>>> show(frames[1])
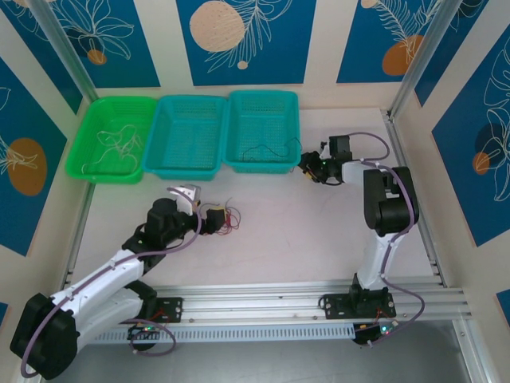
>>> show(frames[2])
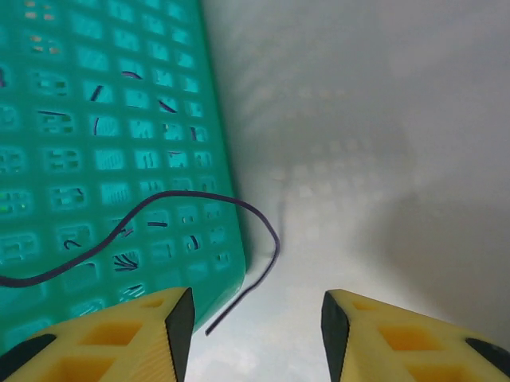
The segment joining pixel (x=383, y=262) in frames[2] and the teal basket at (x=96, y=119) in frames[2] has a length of eleven centimetres.
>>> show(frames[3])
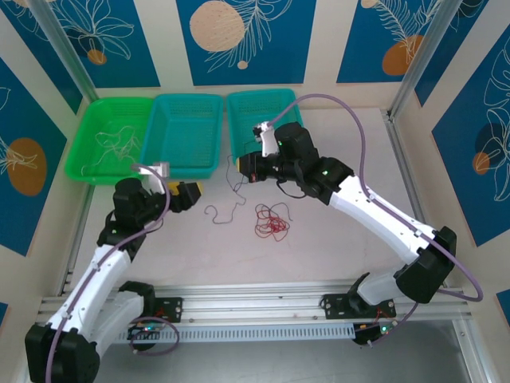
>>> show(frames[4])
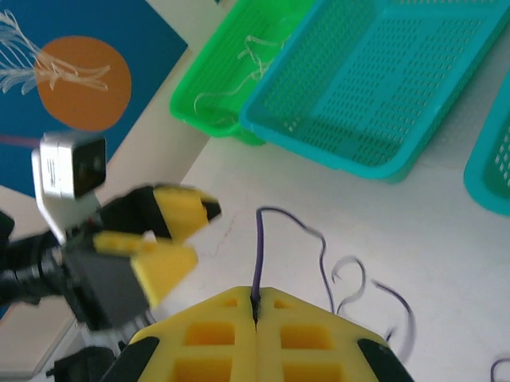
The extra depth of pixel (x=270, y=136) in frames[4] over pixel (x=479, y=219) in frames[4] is eight centimetres.
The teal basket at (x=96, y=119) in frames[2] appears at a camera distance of eleven centimetres.
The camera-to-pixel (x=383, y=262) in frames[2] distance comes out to ten centimetres.
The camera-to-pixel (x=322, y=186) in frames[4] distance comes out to forty-six centimetres.
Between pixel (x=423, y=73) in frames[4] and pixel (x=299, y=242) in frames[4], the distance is thirty centimetres.
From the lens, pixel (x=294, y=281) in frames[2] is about thirteen centimetres away.
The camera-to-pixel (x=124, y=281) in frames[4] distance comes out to eighteen centimetres.
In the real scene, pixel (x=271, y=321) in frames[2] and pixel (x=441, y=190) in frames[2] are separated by nine centimetres, point to point.
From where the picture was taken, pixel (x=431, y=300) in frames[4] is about thirty-two centimetres away.
